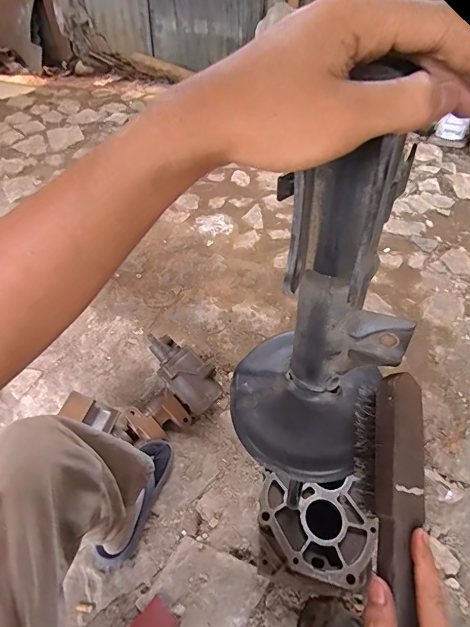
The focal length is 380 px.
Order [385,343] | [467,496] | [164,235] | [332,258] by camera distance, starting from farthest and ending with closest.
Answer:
1. [164,235]
2. [467,496]
3. [385,343]
4. [332,258]

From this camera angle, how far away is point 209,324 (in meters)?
1.19

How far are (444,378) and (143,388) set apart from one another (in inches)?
33.53

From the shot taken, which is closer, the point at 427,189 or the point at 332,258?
the point at 332,258

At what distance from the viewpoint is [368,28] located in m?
0.15

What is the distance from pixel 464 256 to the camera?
1.44 meters

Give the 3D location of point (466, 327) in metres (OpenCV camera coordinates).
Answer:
(0.736, 0.046, 1.201)

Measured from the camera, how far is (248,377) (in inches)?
16.03

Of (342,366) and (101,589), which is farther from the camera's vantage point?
(101,589)

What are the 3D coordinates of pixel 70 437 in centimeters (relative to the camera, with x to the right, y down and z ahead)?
(-20.0, 15.1, 45.8)

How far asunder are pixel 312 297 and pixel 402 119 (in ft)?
0.52

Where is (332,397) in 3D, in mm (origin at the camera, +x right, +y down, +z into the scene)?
(96, 83, 372)

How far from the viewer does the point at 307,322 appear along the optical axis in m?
0.32

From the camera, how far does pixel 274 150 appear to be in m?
0.16

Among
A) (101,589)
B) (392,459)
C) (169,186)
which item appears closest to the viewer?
(169,186)

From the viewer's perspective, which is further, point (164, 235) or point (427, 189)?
point (427, 189)

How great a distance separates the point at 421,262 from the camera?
140.8 cm

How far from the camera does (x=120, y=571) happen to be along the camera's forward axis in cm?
74.5

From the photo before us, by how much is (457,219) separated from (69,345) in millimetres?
1625

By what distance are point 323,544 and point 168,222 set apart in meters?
1.30

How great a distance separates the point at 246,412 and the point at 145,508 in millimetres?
538

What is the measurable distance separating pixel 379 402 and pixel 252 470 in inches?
25.12

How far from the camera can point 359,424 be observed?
346 millimetres
